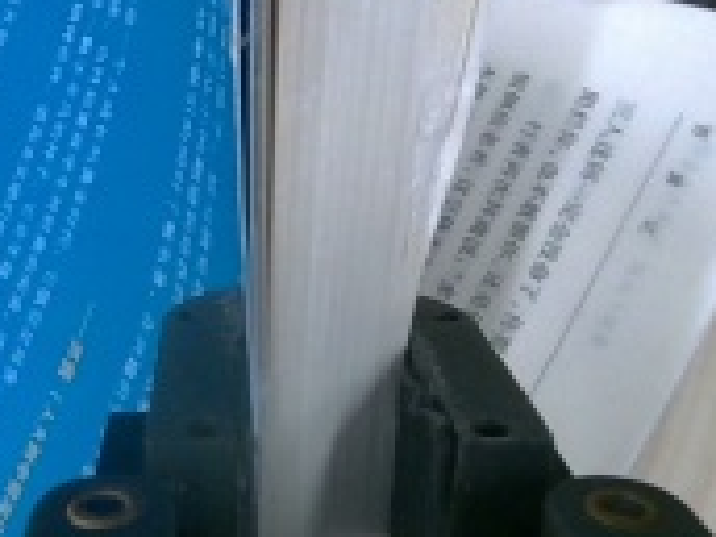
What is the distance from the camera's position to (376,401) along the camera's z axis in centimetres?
9.6

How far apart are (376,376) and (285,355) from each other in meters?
0.01

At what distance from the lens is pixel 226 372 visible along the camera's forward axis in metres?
0.09

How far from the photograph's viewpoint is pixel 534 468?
79 mm

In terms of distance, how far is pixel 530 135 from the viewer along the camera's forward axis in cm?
17.1

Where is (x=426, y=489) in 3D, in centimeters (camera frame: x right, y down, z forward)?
(0.6, 2.1, 8.6)

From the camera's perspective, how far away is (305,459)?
0.09 metres

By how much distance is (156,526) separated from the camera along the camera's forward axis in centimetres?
6.7

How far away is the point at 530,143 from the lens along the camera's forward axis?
17.1 centimetres

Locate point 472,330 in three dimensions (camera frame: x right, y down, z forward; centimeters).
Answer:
(1.3, 0.7, 10.6)

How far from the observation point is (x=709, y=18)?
0.17 meters

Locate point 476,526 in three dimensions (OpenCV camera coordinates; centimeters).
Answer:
(1.0, 2.2, 7.9)

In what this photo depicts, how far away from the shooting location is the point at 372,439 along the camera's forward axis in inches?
3.81
